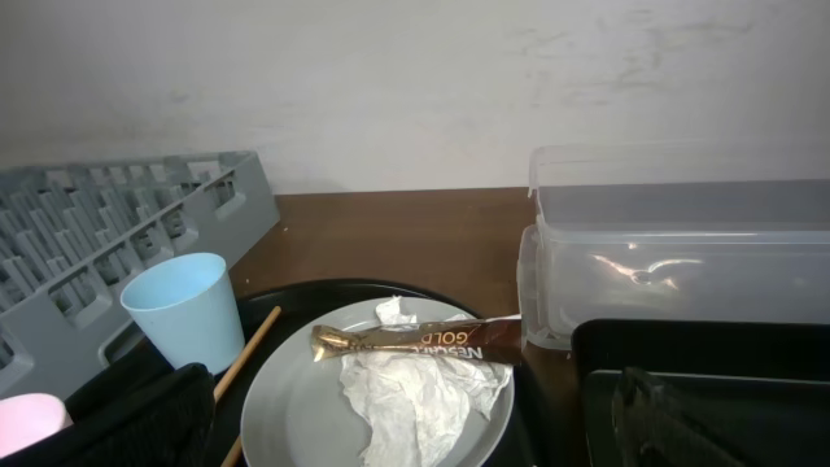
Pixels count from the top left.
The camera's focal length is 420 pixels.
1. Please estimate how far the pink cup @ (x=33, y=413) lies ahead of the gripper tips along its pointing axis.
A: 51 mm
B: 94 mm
B: 94 mm
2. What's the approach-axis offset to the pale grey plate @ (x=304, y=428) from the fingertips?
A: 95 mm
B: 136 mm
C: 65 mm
B: 136 mm
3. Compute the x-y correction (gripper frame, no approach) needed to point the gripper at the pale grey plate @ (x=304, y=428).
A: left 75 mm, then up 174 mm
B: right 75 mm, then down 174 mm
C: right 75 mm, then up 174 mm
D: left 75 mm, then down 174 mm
D: left 75 mm, then down 174 mm
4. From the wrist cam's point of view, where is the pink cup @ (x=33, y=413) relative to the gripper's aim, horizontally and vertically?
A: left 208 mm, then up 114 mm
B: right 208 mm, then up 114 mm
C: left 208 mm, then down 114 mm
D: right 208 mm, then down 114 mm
C: left 208 mm, then down 114 mm
